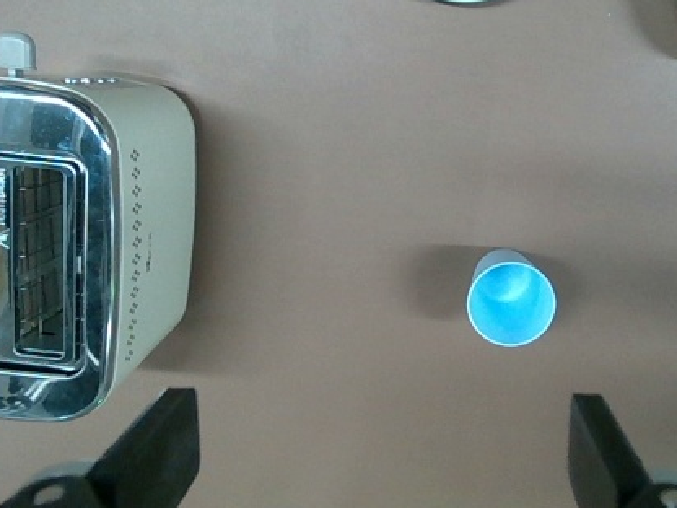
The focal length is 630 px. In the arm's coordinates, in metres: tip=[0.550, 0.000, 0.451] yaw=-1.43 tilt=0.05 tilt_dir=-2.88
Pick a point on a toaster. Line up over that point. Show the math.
Toaster: at (82, 158)
Where the gripper would land: (411, 189)
Gap right in the image ≈ -0.222 m
Gap up in the image ≈ 0.051 m
Image right, in the arm's axes = (cos(yaw), sin(yaw)) = (cos(-1.43), sin(-1.43)) = (0.140, -0.990)
Image up, in the arm's axes = (-sin(yaw), cos(yaw)) = (0.990, 0.140)
Move = gap right * image right + gap up * image up = -0.222 * (0.140, -0.990) + 0.051 * (0.990, 0.140) = (0.019, 0.227) m
New position = tip + move = (0.550, 0.000) + (0.019, 0.227) = (0.569, 0.227) m
Distance to move = sqrt(0.019^2 + 0.227^2) = 0.228 m
Lined up to begin with (within 0.02 m)? 0.228 >= 0.02, so no
